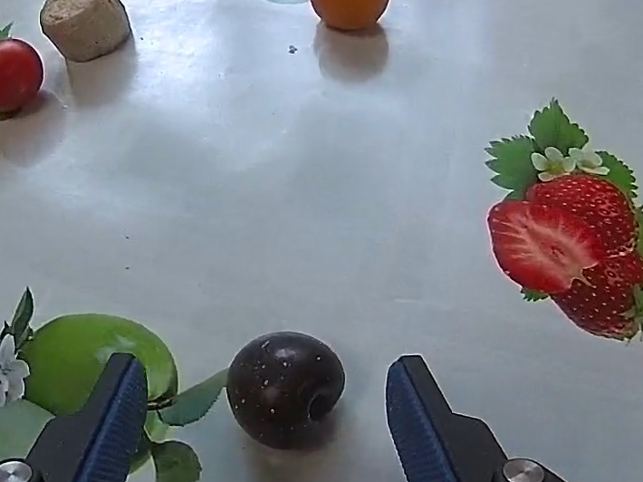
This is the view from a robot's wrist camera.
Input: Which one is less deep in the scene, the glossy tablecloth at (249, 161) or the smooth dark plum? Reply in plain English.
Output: The smooth dark plum sits closer.
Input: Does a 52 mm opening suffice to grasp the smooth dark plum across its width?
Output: Yes
